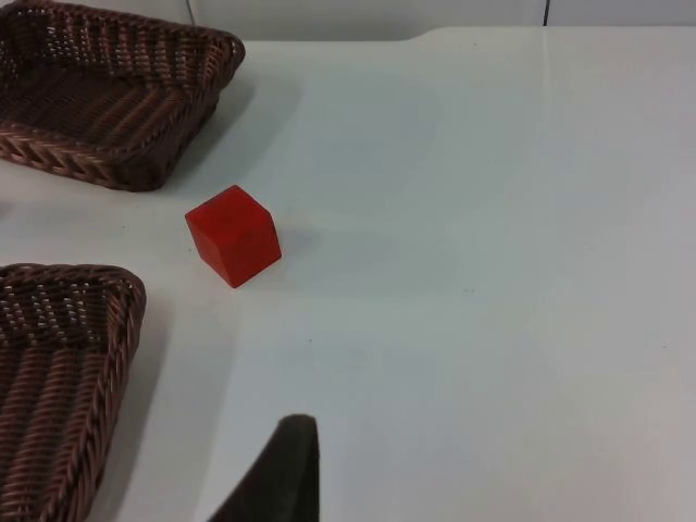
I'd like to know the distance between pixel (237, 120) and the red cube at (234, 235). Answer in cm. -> 21.3
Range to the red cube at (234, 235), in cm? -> 48.3
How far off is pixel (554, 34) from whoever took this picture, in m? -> 0.705
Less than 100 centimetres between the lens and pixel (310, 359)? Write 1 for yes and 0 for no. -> 1
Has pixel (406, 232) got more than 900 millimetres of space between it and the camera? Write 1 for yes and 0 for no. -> 0
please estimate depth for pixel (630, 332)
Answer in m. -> 0.455
